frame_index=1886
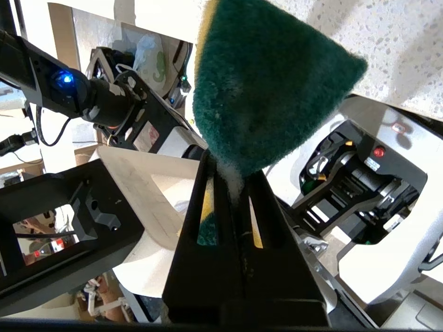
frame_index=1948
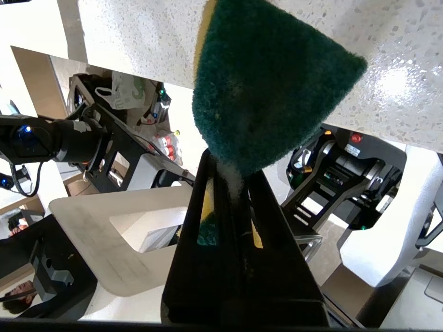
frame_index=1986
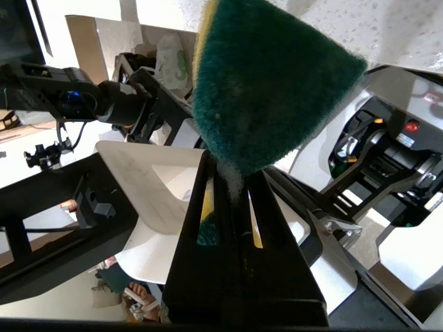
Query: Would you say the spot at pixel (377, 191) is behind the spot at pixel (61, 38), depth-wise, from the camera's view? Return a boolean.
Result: False
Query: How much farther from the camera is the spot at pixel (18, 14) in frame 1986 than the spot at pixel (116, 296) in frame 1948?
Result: 894 millimeters
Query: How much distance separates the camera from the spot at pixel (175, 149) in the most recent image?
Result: 387 millimeters
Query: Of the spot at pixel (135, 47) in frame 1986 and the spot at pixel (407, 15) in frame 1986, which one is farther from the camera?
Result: The spot at pixel (135, 47) in frame 1986
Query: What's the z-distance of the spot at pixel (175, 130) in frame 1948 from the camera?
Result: 1959 millimeters
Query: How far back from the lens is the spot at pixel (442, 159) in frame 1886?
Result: 764 millimeters
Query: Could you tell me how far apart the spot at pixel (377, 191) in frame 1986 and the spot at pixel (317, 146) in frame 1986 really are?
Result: 271 millimeters
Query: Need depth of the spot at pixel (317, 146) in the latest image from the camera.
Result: 1075 millimeters
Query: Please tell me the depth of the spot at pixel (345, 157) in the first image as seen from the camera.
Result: 983 millimeters
